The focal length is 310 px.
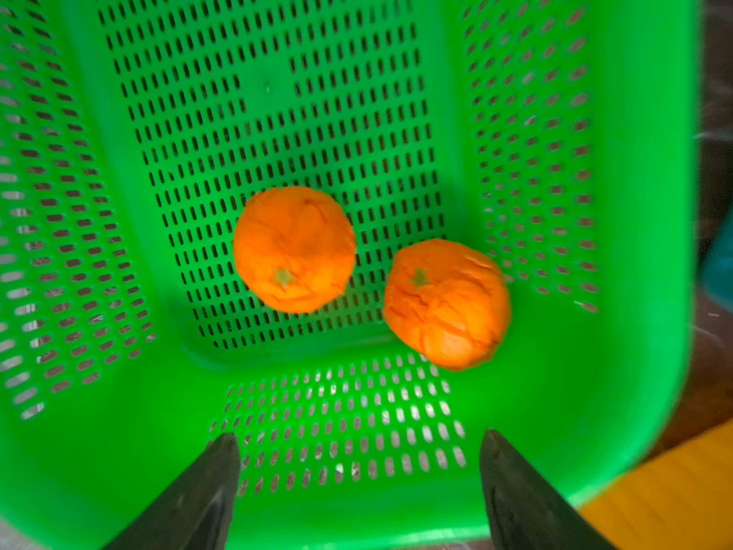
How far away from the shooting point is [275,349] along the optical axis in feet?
0.675

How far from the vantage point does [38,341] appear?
0.136 meters

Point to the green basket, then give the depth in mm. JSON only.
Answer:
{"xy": [633, 238], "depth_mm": 95}

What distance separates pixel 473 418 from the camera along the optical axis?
0.462ft

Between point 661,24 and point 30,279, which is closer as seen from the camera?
point 661,24

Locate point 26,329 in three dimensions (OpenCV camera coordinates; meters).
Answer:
(-0.152, 0.023, 0.133)

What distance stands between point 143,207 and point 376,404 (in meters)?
0.178

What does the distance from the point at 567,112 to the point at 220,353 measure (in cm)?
22.1

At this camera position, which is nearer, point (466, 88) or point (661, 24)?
point (661, 24)

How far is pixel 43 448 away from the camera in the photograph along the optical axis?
128mm

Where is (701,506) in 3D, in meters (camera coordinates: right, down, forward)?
(0.186, 0.121, 0.177)

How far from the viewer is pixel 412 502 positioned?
0.390 feet

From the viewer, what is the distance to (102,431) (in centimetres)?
14.7

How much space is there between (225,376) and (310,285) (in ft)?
0.373

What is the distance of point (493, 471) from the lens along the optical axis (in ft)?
0.282

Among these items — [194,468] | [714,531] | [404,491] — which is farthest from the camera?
[714,531]

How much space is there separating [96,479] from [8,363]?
6.0 centimetres

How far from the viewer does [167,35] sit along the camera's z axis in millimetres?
167
